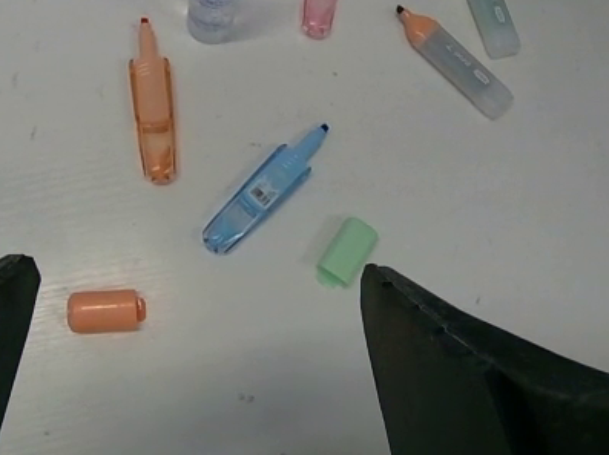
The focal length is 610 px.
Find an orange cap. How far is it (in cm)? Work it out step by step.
Pixel: (98, 311)
Opposite edges: (67, 313), (144, 310)
Span in the image = √((144 - 67)² + (313 - 310)²) = 77 px
True span ≈ 4.4 cm
Distance = focal length · true span / span in the image = 610 · 4.4 / 77 = 34.9 cm
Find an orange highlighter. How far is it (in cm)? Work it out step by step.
Pixel: (149, 69)
Opposite edges: (134, 103), (172, 99)
Span in the image = √((172 - 134)² + (103 - 99)²) = 38 px
True span ≈ 2.4 cm
Distance = focal length · true span / span in the image = 610 · 2.4 / 38 = 38.5 cm
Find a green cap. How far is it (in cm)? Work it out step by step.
Pixel: (353, 242)
Opposite edges: (327, 285), (366, 224)
Span in the image = √((366 - 327)² + (285 - 224)²) = 72 px
True span ≈ 4.6 cm
Distance = focal length · true span / span in the image = 610 · 4.6 / 72 = 39.0 cm
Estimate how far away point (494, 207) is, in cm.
40.8
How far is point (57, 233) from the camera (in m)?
0.372
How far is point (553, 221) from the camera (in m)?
0.410
